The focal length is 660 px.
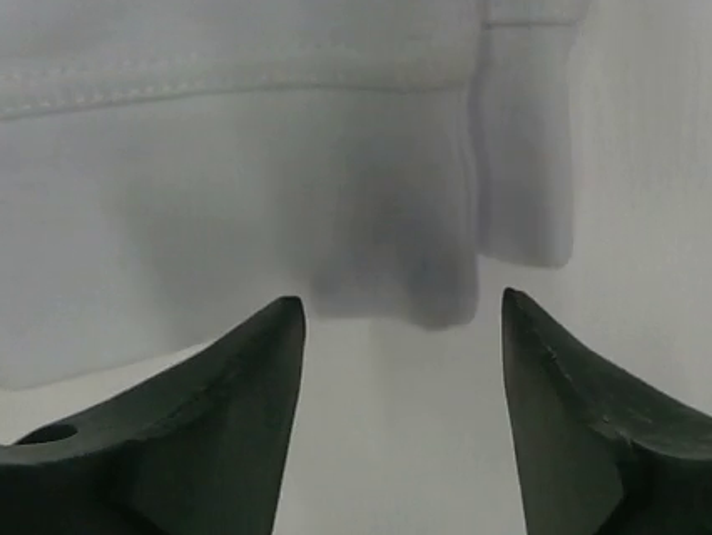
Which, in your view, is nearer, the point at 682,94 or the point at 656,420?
the point at 656,420

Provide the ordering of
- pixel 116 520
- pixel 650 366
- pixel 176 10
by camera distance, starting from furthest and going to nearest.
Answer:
pixel 650 366, pixel 176 10, pixel 116 520

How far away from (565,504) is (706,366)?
157mm

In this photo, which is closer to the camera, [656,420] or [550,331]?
[656,420]

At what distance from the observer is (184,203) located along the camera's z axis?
178mm

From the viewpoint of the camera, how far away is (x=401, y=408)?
223 millimetres

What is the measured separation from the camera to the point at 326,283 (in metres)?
0.19

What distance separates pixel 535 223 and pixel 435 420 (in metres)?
0.08

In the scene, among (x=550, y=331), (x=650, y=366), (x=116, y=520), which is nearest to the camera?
(x=116, y=520)

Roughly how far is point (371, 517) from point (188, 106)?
0.550ft

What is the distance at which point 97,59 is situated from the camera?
158mm

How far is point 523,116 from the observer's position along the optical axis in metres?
0.16

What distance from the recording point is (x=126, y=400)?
9.3 cm

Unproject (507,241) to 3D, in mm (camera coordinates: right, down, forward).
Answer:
(43, -7, 185)

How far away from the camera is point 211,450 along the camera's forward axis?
0.286ft

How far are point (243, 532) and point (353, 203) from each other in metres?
0.10

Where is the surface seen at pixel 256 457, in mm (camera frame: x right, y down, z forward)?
(-15, 30, 109)

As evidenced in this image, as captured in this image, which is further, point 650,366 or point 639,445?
point 650,366

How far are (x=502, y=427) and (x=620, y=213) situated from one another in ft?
0.29

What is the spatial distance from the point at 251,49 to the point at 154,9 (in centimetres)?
2.3

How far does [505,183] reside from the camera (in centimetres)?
17.4

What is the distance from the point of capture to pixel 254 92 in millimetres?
161

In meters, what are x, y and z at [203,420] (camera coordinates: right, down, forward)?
(-0.019, 0.019, 0.085)
